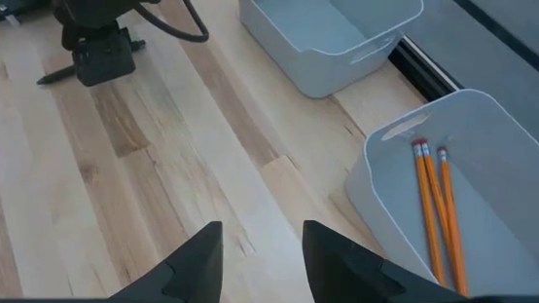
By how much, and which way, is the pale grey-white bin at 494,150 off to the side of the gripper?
9.3in to the right
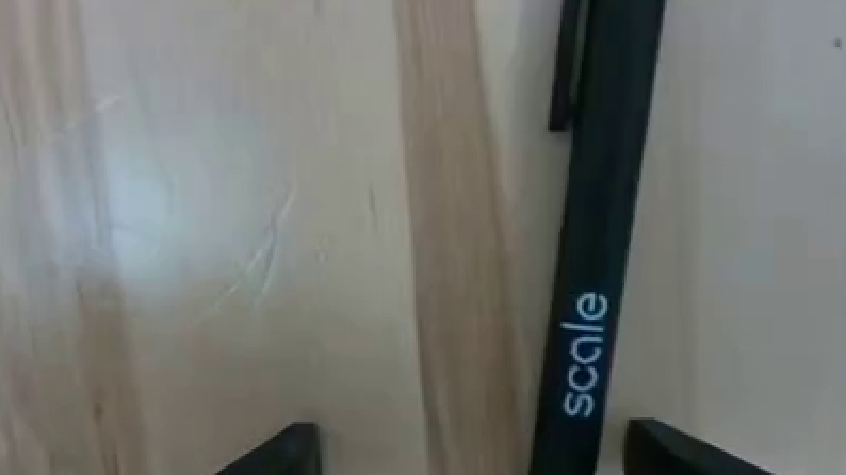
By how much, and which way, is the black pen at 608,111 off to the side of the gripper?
0.7in to the right
